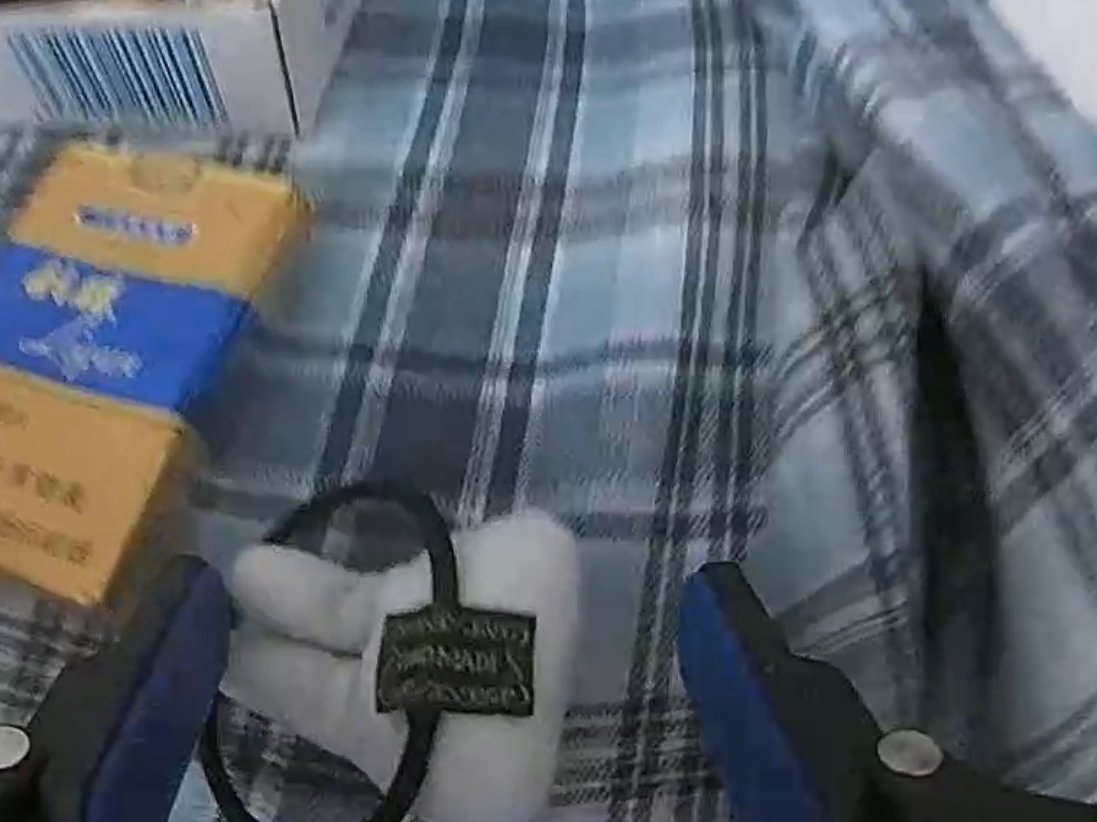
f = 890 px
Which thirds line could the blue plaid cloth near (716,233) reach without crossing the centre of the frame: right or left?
Right
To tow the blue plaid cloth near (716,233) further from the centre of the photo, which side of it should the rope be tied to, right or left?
Right
